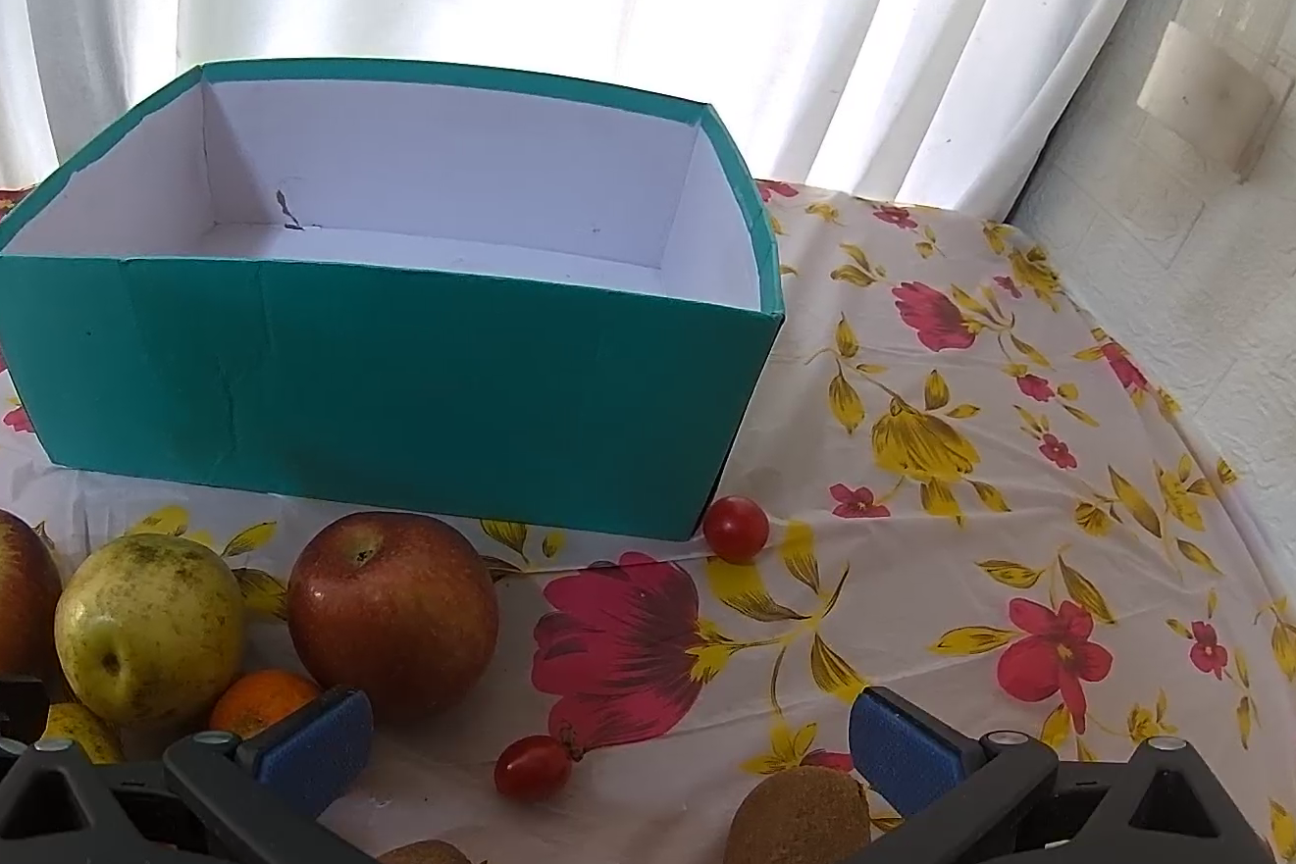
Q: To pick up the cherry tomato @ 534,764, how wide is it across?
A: about 0.021 m
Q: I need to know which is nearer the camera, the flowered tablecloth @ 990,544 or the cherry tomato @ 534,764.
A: the cherry tomato
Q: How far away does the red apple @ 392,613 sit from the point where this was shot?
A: about 0.191 m
